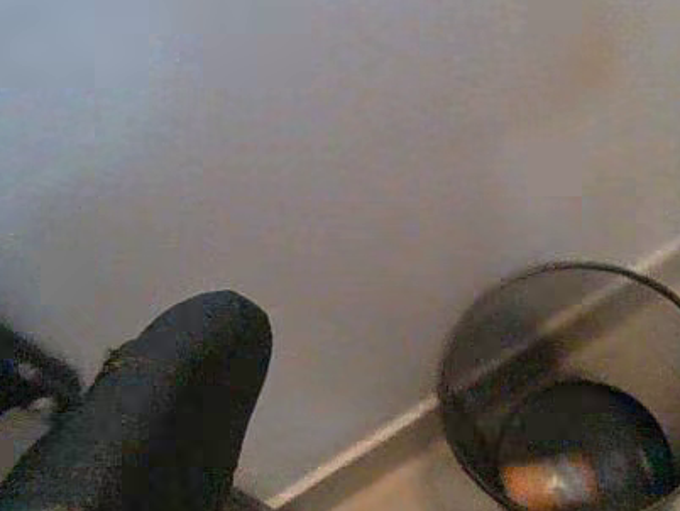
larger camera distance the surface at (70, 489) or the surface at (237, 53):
surface at (237, 53)
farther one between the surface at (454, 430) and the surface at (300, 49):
surface at (454, 430)
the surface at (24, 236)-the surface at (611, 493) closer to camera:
surface at (24, 236)
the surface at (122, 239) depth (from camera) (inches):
17
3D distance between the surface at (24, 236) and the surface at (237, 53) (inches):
6
